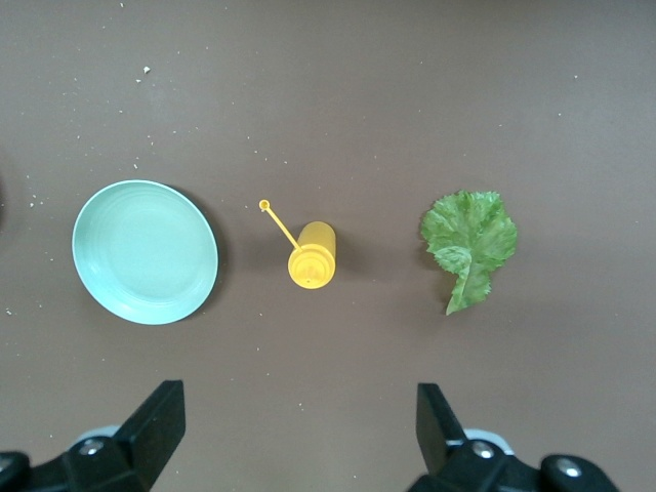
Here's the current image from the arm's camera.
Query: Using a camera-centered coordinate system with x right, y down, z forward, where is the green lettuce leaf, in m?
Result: [0.180, -0.023, 0.518]
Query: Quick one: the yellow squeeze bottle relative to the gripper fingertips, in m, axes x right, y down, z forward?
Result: [-0.008, -0.042, 0.226]
